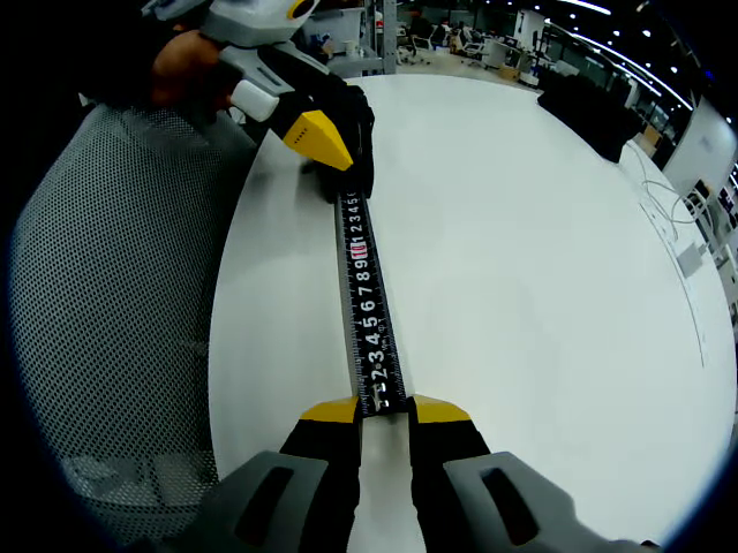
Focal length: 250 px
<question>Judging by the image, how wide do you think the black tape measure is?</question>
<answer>1.0 inches</answer>
